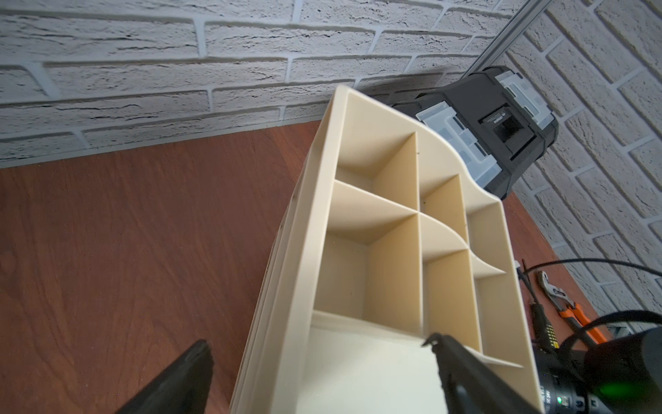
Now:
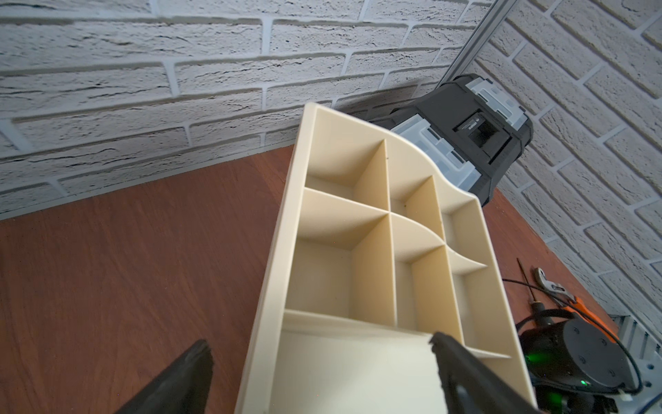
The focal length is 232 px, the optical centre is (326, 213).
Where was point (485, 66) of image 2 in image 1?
[516, 60]
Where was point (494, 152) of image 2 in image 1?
[517, 148]
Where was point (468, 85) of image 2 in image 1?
[497, 77]
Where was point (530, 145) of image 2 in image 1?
[551, 147]
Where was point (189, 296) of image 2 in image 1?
[203, 258]
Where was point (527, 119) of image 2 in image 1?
[553, 119]
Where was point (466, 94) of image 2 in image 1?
[494, 86]
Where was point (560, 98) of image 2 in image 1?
[590, 102]
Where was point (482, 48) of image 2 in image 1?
[516, 40]
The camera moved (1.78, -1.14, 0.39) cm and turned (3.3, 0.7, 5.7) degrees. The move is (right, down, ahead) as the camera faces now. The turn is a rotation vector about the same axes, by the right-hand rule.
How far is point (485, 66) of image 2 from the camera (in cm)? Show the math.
In image 1: (516, 60)
Lens distortion: small, but non-square pixels can throw off triangulation
Estimated depth ≈ 62.8 cm
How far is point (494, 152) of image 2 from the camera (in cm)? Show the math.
In image 1: (517, 148)
Lens distortion: small
Corrected for the turn = (517, 148) rotated by (-3.3, -0.7, -5.7) degrees = (503, 145)
Disparity in x = 503 − 494 = 9 px, too small to triangulate
Estimated depth ≈ 38.0 cm
